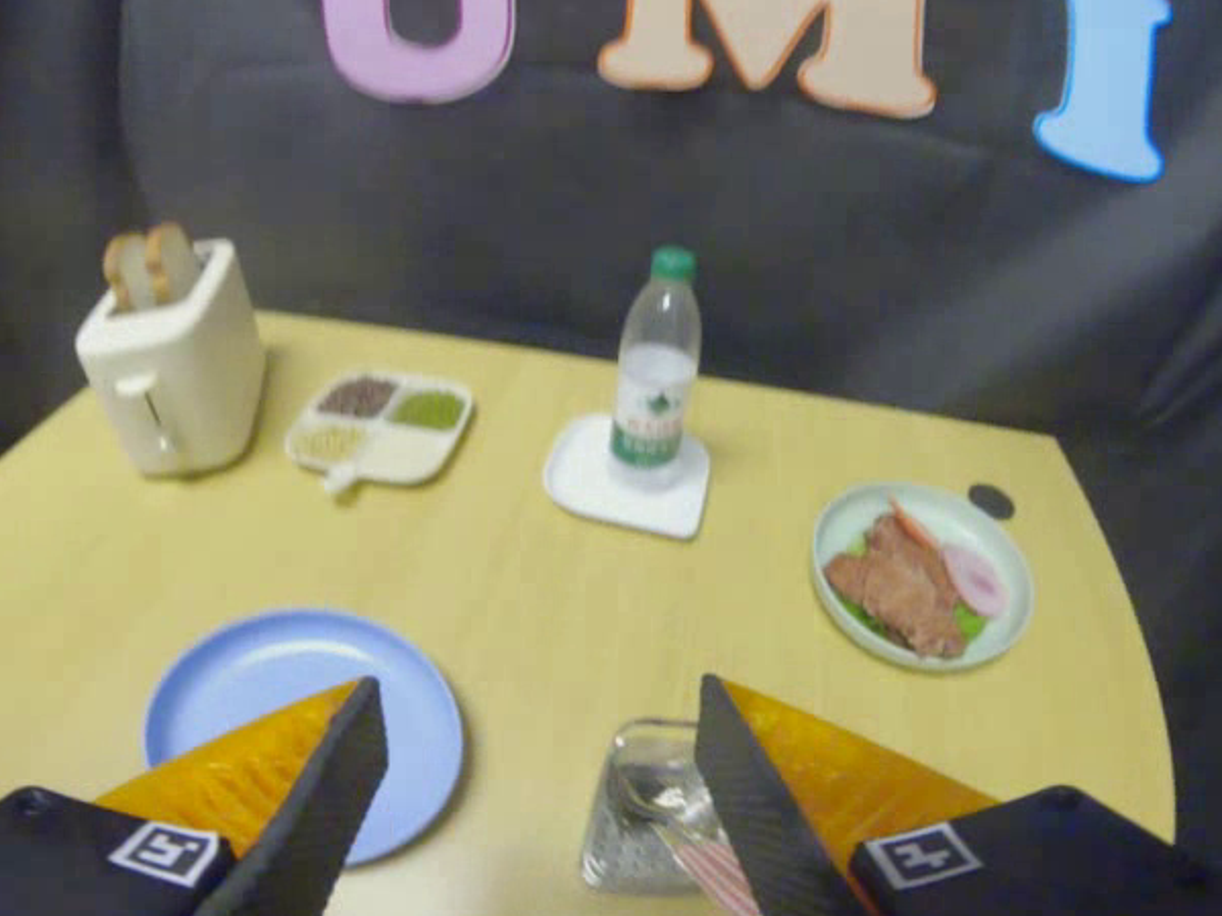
If the goal is to get the small white divided dish near (380, 427) nearer the photo's vertical midline, should I tap its left or right side?
=> left
Pulling the small white divided dish near (380, 427) to centre it in the picture: is the trailing edge its right or left side?
=> left
